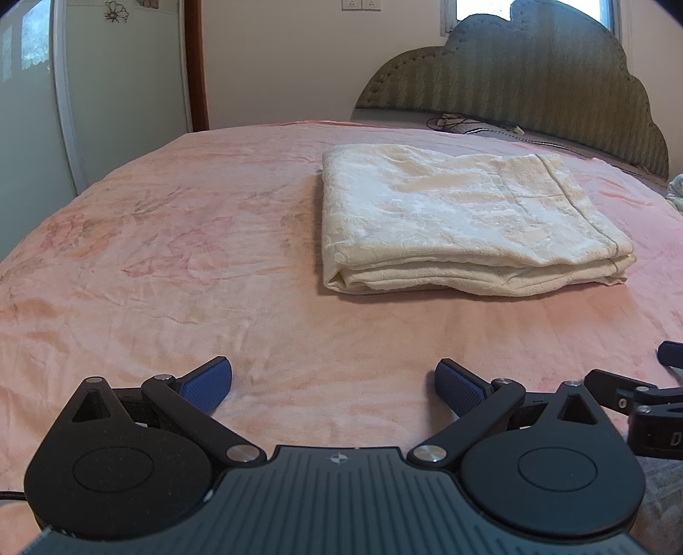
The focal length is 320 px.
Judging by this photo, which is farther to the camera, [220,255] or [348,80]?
[348,80]

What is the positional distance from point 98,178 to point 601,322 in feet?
3.737

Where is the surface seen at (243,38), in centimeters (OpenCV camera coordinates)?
(-44.5, -117.9, 112.1)

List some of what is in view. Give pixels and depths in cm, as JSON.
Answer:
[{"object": "pants", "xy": [465, 226], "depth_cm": 21.0}, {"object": "bedspread", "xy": [170, 265], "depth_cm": 21.7}]

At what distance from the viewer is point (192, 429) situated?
0.069 m

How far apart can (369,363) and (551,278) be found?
145mm

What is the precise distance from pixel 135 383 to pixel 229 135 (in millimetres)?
547

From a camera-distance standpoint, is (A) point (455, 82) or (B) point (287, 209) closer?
(B) point (287, 209)

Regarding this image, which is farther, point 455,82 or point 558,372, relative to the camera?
point 455,82

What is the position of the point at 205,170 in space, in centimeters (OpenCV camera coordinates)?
(-17.7, -15.7, 38.3)

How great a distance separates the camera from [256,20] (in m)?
1.071

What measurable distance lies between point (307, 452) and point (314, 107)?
154.6cm

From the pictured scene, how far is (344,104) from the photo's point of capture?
1318 millimetres

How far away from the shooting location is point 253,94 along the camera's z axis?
128.9cm

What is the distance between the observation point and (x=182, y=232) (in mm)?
254

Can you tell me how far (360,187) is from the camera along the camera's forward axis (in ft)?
0.826

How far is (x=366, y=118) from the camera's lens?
1.352m

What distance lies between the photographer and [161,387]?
86mm
